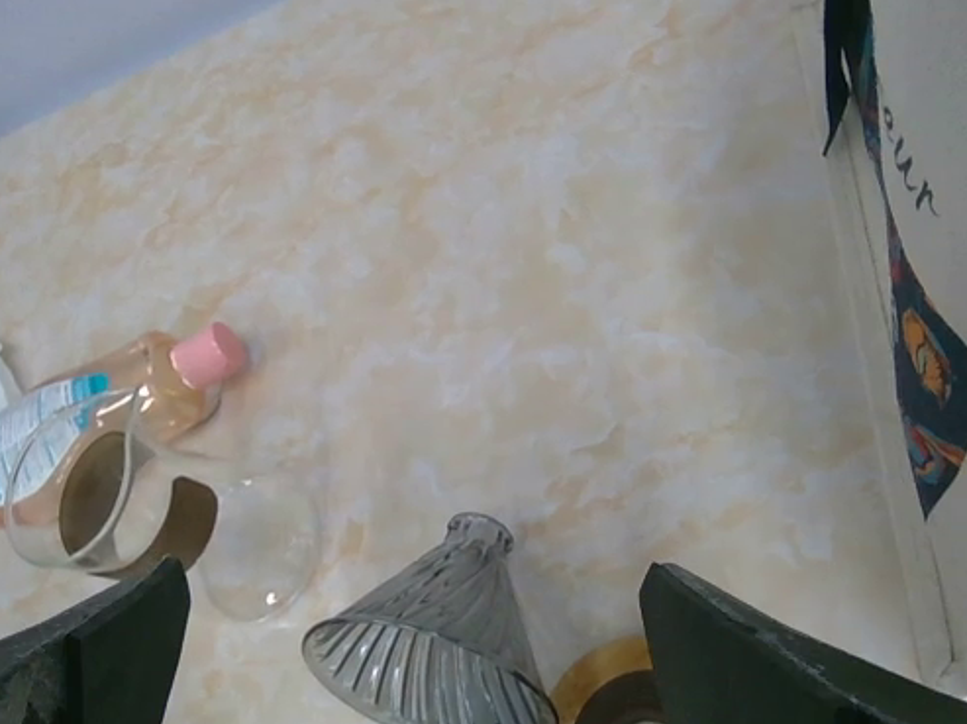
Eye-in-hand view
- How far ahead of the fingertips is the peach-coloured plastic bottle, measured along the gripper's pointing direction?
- 0.25 m.
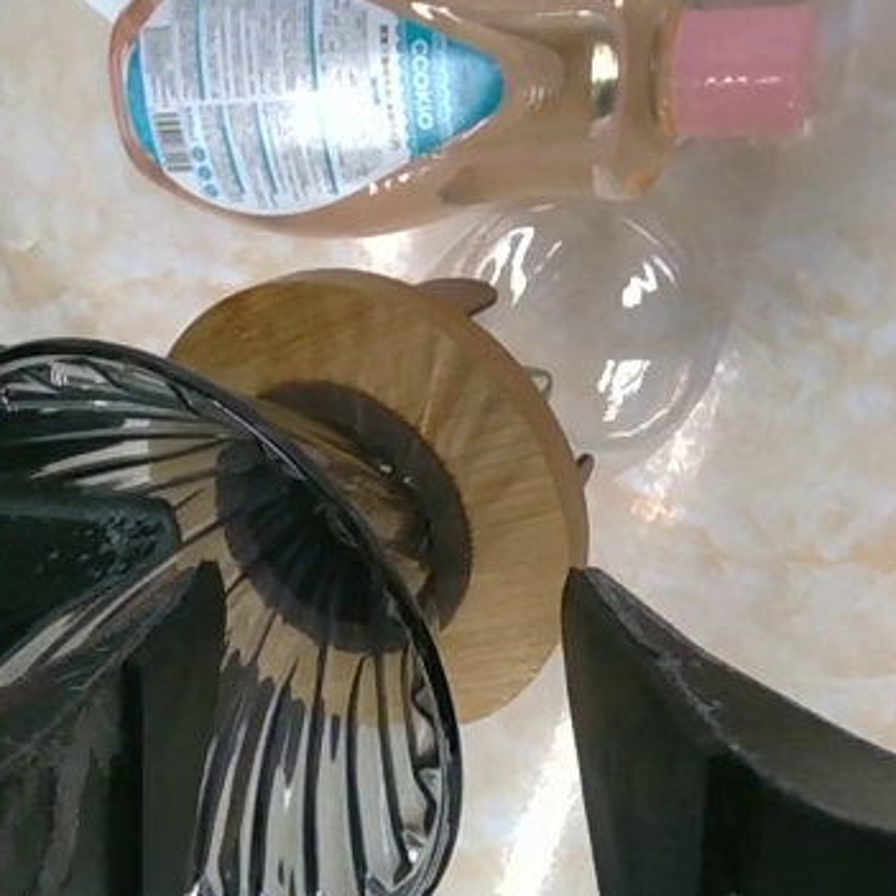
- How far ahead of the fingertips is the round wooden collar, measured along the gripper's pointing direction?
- 0.05 m.
